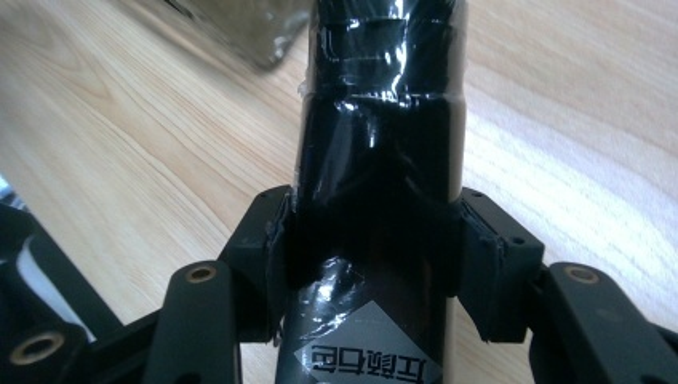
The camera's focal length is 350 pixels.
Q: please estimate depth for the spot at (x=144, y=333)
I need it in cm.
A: 6.2cm.
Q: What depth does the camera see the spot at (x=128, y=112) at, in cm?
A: 22.8cm.
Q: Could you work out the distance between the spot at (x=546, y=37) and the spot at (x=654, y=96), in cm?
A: 5.1cm.
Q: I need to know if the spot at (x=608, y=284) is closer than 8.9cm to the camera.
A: Yes.
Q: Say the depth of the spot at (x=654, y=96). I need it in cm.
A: 14.5cm.
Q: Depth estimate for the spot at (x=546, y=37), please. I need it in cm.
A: 16.0cm.
